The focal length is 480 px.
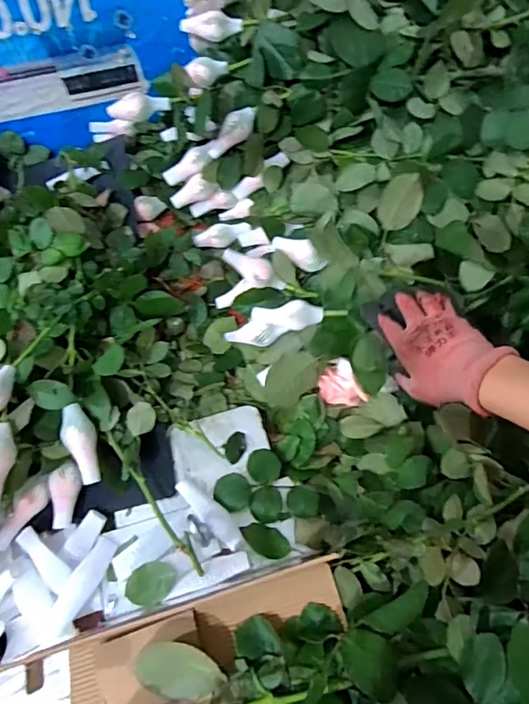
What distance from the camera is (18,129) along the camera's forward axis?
0.740 m

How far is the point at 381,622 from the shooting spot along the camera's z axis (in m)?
0.352

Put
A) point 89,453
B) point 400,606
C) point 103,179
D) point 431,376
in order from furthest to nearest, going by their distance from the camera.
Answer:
point 103,179, point 89,453, point 431,376, point 400,606

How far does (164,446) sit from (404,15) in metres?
0.591

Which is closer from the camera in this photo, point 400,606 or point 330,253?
point 400,606

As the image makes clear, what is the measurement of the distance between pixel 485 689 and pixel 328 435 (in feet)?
0.848

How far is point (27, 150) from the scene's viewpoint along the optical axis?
758 mm

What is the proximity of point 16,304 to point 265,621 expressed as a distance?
1.397 ft

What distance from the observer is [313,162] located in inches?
23.43

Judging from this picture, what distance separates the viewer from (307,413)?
21.58 inches

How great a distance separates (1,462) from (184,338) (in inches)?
9.44

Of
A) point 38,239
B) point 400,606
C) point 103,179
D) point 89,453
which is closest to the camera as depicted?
point 400,606

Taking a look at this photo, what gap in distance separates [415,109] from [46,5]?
1.598 feet

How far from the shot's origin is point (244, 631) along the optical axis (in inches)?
14.79

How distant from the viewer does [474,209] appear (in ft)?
1.802

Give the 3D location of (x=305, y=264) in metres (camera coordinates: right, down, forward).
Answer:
(0.049, -0.104, 0.568)

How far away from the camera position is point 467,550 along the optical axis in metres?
0.387

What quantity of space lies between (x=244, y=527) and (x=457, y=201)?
430mm

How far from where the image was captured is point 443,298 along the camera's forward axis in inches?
19.48

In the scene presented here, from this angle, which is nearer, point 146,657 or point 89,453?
point 146,657

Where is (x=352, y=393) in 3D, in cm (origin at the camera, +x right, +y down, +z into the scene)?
(9.6, 4.5, 53.2)

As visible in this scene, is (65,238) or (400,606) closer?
(400,606)

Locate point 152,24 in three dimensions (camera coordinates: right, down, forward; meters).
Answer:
(-0.154, -0.451, 0.642)
